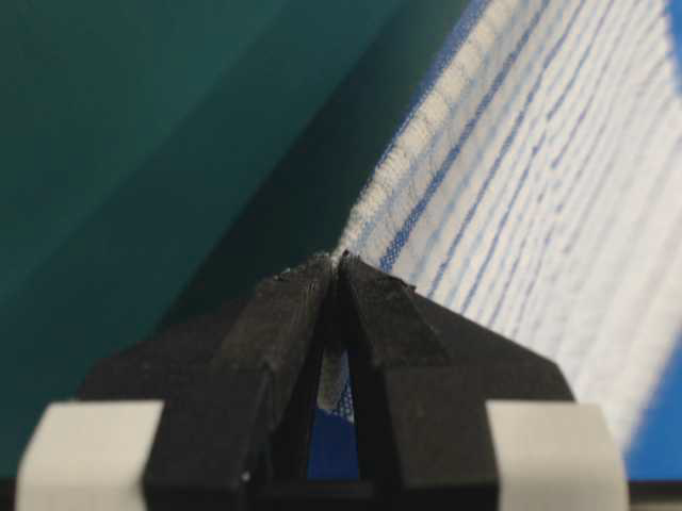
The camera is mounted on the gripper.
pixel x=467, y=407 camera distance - 3 inches
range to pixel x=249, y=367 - 4 inches
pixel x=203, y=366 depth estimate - 4 inches
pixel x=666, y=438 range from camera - 14 inches
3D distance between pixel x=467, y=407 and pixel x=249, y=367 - 1 inch
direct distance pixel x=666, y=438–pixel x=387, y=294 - 11 inches
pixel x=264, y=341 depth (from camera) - 4 inches
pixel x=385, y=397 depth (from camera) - 4 inches
